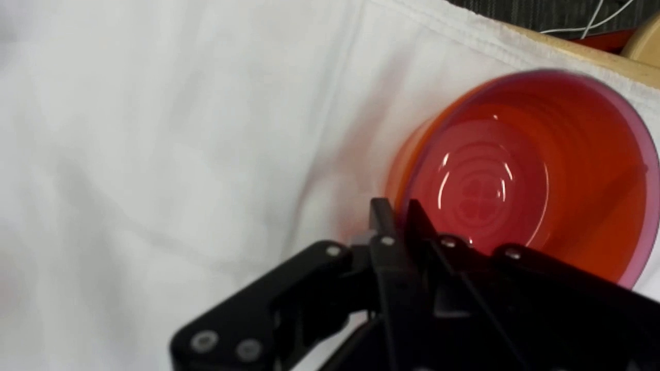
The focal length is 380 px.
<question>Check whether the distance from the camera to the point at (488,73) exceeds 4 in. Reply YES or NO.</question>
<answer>YES</answer>
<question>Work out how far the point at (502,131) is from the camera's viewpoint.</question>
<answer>7.8 in</answer>
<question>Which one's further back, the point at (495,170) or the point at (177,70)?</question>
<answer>the point at (495,170)</answer>
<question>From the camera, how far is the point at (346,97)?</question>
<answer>7.3 in</answer>
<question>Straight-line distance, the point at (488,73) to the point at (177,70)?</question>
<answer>6.0 in</answer>
